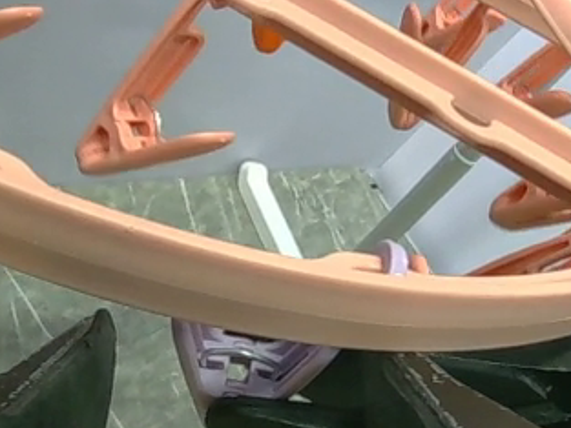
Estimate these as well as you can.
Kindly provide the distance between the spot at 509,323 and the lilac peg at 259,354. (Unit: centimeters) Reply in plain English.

The spot at 509,323 and the lilac peg at 259,354 are 5.4 centimeters apart.

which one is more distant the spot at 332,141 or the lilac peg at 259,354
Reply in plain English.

Comparing the lilac peg at 259,354 and the spot at 332,141, the more distant object is the spot at 332,141.

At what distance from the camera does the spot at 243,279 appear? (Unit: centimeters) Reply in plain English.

Measured from the camera, the spot at 243,279 is 10.3 centimeters away.

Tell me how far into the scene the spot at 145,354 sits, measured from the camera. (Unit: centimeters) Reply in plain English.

From the viewpoint of this photo, the spot at 145,354 is 59.5 centimeters away.

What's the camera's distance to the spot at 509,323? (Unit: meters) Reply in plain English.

From the lens, the spot at 509,323 is about 0.122 meters away.

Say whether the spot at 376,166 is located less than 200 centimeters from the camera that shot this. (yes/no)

yes

